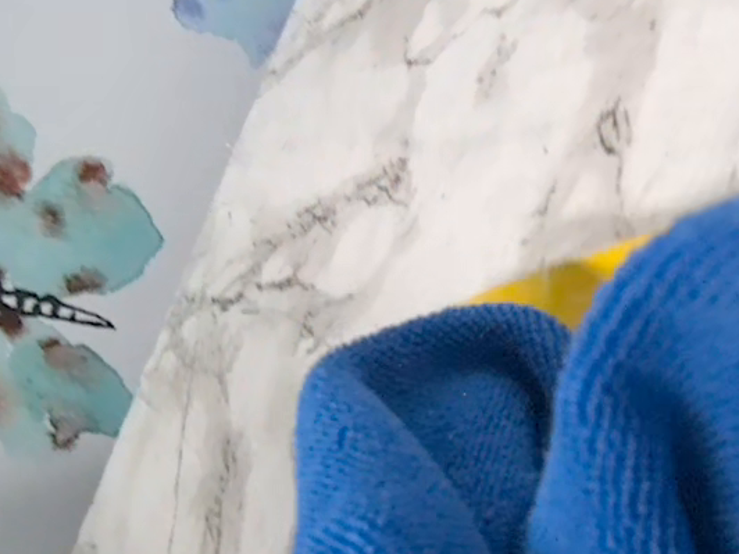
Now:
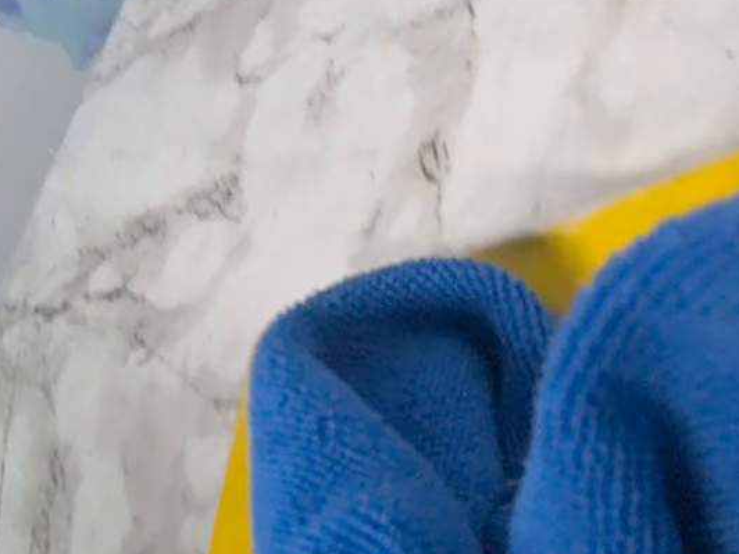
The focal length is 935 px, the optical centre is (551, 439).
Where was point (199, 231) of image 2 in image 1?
[367, 217]
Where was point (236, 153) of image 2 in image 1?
[405, 137]
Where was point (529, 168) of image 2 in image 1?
[724, 133]
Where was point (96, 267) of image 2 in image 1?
[268, 257]
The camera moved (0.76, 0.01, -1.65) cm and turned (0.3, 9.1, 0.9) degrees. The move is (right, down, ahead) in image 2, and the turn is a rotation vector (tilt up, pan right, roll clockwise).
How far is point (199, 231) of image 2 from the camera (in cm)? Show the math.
Same point in image 1: (367, 217)
Lens distortion: small, but non-square pixels can throw off triangulation
Depth ≈ 27.0 cm
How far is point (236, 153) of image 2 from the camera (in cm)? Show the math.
Same point in image 1: (405, 137)
Lens distortion: small, but non-square pixels can throw off triangulation
Depth ≈ 27.1 cm
